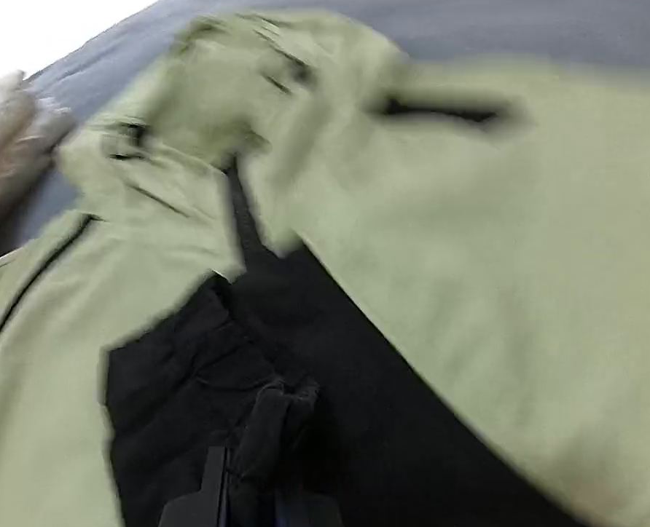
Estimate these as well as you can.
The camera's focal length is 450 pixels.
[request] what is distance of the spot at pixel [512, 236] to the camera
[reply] 15.8cm
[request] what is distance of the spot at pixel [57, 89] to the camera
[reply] 56.1cm
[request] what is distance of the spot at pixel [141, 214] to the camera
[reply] 22.8cm
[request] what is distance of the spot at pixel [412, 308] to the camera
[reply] 15.2cm
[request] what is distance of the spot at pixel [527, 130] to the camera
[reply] 19.4cm
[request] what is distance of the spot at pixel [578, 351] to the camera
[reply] 12.5cm
